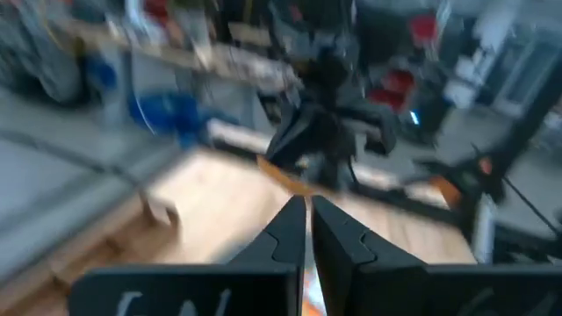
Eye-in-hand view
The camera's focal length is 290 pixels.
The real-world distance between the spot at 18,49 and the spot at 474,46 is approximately 479.4 cm.
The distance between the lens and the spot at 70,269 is 37.0 cm.
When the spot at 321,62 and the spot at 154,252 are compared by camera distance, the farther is the spot at 154,252.
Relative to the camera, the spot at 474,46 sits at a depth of 350.3 cm.
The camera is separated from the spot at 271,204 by 63.9 cm.
